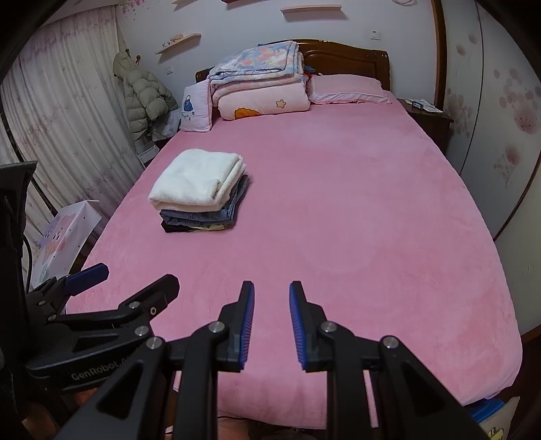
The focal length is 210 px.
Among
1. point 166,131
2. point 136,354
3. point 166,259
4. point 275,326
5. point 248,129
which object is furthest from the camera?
point 166,131

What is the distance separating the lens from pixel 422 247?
18.15 inches

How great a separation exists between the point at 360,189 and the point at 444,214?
318 millimetres

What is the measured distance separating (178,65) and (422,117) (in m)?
2.388

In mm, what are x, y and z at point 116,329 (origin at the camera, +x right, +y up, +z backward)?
(-77, -48, -73)

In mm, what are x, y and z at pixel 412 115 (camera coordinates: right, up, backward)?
(1109, 921, -1150)

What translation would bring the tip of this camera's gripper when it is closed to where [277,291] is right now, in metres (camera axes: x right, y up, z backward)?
(0.014, -0.102, -0.343)

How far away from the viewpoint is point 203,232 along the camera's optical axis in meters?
0.655

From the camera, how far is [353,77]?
48.41 inches

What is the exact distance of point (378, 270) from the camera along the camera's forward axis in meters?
0.453

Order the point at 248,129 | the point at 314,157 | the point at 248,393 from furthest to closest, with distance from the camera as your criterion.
the point at 248,129, the point at 314,157, the point at 248,393

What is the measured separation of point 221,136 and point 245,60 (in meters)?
0.596

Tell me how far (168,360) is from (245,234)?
1.810 ft

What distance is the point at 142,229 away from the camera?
75.1 centimetres

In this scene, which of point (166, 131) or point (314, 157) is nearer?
point (314, 157)

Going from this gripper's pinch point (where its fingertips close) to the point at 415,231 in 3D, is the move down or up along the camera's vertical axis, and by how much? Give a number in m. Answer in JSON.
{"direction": "up", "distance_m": 0.040}

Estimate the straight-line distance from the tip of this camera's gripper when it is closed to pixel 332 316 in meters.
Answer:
0.340

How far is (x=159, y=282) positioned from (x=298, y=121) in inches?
48.41

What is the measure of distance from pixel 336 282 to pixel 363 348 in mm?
411

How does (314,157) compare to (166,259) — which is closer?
(166,259)

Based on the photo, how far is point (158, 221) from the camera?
2.479ft

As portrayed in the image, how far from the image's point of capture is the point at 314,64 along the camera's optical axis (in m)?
1.292

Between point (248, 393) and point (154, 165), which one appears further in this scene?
point (154, 165)

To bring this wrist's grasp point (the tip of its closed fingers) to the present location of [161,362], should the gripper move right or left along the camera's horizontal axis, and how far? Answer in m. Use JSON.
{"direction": "left", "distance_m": 0.042}

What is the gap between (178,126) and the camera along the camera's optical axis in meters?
1.632

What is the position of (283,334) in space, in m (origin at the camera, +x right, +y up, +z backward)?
(0.025, -0.213, -0.398)

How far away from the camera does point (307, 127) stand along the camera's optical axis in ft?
3.364
